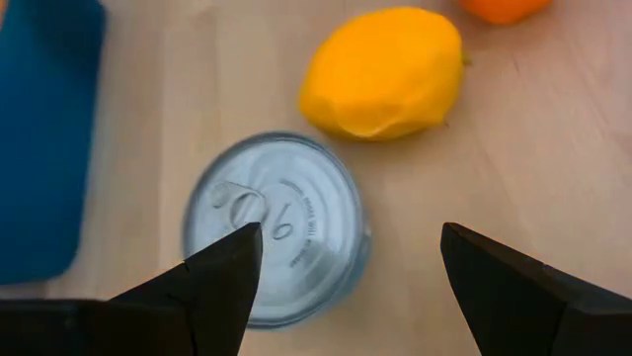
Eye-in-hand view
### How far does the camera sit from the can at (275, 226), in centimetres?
About 14.2 centimetres.

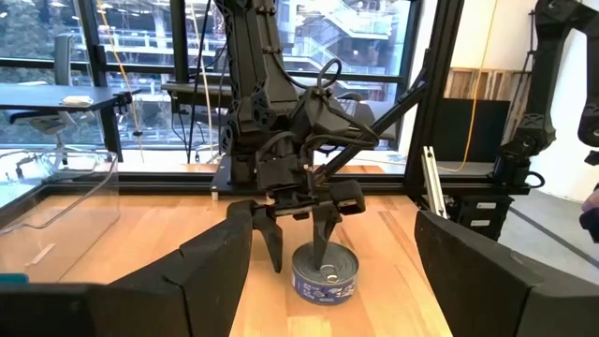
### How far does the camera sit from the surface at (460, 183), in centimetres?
About 69.7 centimetres.

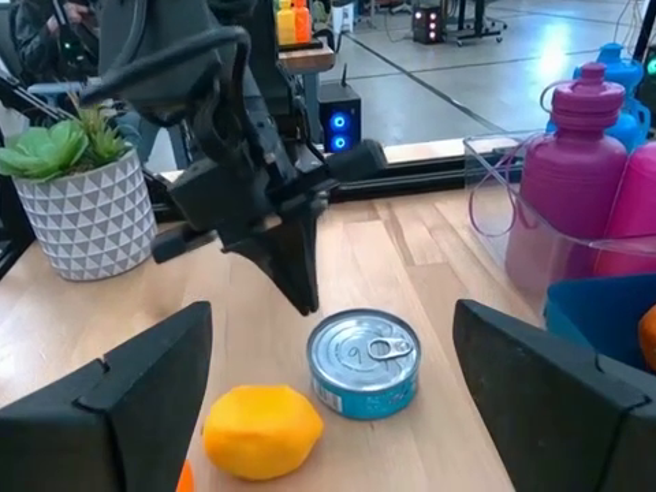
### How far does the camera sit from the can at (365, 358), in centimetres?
About 33.3 centimetres.

